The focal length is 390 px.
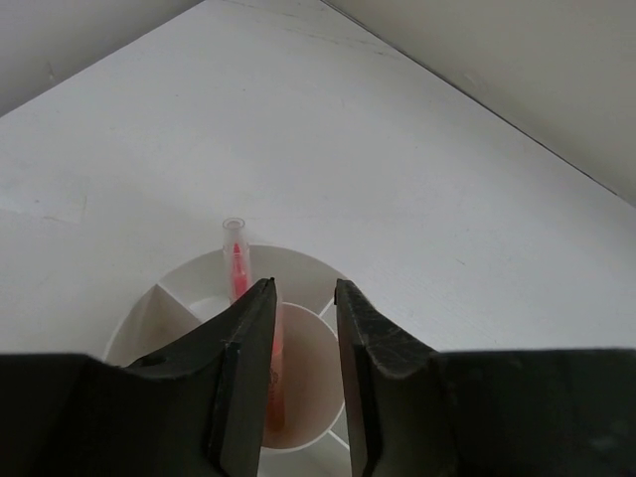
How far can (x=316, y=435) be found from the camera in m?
0.155

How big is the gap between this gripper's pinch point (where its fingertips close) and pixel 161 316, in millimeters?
82

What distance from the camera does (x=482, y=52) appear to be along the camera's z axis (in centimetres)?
51.1

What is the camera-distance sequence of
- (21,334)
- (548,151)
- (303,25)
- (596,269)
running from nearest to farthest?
(21,334)
(596,269)
(303,25)
(548,151)

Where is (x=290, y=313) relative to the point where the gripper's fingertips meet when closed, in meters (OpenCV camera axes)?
(-0.008, 0.015, 0.028)

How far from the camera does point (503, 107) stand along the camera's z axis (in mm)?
549

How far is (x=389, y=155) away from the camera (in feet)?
1.387

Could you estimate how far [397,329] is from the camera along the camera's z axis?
94mm

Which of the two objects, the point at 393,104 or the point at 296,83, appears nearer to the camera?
the point at 296,83

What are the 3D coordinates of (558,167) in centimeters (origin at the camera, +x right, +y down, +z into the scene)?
(32.4, -10.4, 52.4)

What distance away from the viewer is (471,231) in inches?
16.14

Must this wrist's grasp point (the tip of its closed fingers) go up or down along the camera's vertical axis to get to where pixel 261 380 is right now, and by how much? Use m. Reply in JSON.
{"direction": "down", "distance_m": 0.027}

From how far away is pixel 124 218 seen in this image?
292mm

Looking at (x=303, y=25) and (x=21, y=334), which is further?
(x=303, y=25)

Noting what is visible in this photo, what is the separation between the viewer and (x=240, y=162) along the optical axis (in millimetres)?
353

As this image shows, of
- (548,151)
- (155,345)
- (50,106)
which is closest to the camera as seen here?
(155,345)

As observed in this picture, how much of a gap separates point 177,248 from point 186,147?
0.330 feet

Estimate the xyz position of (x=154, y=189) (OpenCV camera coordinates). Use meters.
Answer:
(-0.134, -0.044, 0.312)

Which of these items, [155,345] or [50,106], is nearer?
[155,345]

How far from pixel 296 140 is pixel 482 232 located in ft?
0.717

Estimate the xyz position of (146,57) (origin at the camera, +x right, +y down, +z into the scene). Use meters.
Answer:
(-0.170, -0.182, 0.376)

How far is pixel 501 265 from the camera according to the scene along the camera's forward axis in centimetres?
40.0

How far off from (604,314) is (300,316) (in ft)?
1.312

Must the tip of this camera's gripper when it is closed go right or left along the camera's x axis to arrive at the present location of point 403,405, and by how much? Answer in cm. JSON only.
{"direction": "right", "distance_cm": 1.6}

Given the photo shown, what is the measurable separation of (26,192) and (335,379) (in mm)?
261

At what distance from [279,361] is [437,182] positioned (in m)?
0.315

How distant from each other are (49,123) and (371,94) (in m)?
0.329
